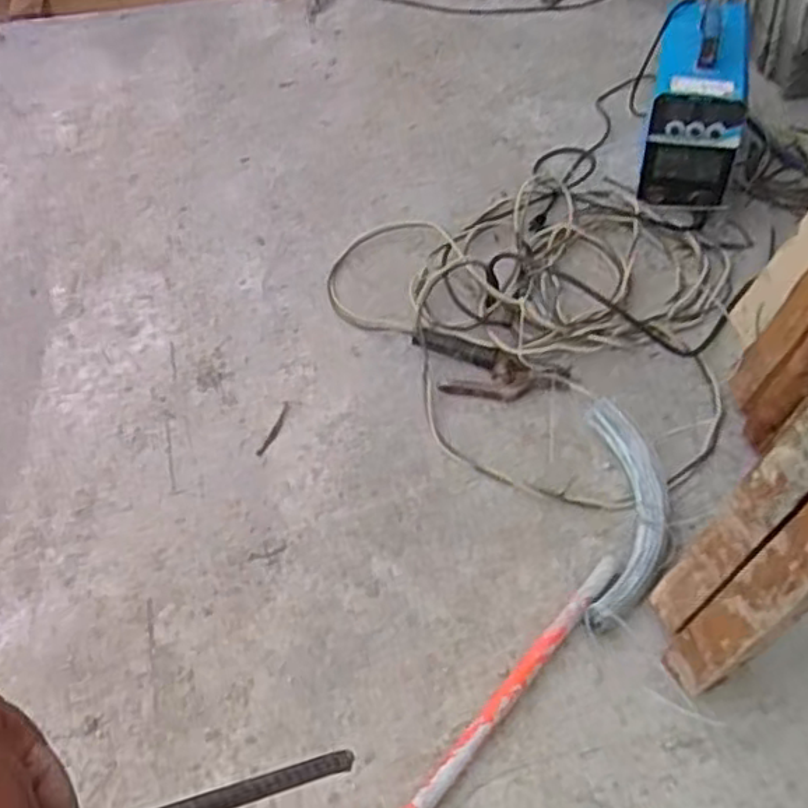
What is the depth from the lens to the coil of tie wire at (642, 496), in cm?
104.1
